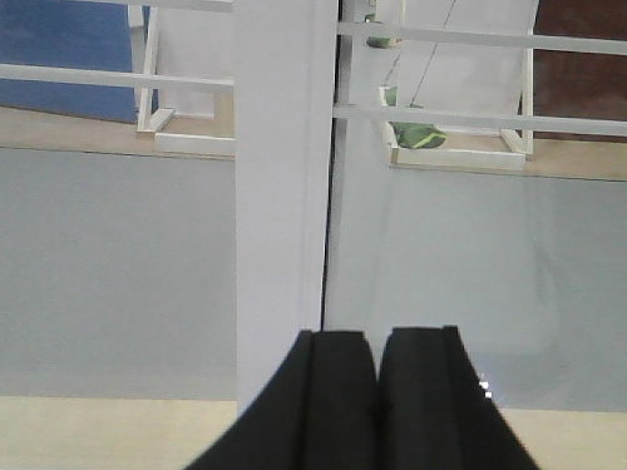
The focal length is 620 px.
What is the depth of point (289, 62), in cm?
48.1
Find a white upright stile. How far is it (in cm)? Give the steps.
Location: (284, 192)
Edge pixels: (236, 175), (327, 175)
Apparent size = 327 - 236 = 91 px
True size ≈ 7.6 cm
Depth = focal length × true size / apparent size = 620 × 7.6 / 91 = 51.8 cm
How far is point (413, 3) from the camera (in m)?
0.478
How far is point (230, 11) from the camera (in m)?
0.479
